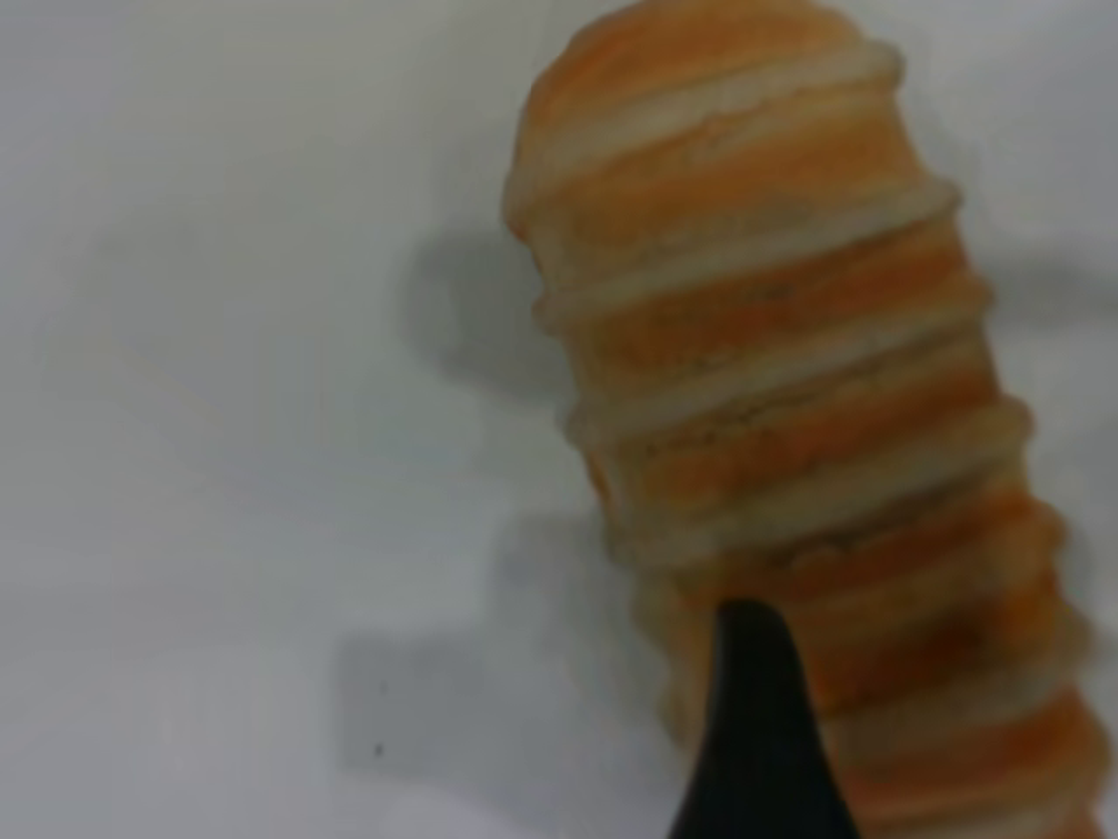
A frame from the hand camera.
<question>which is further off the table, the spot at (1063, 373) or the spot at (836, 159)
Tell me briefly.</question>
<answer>The spot at (836, 159) is higher.</answer>
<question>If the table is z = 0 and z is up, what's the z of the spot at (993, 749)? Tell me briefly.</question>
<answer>Its height is 5.1 centimetres.</answer>
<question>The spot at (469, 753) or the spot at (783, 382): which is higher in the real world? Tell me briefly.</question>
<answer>It's the spot at (783, 382).</answer>
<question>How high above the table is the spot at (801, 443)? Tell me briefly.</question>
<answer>It's 4.8 centimetres up.</answer>
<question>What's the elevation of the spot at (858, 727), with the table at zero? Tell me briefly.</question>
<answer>It's 5.1 centimetres up.</answer>
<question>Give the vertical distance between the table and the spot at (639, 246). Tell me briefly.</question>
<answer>It's 4.7 centimetres up.</answer>
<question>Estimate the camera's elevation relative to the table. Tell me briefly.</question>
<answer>It's 19.3 centimetres up.</answer>
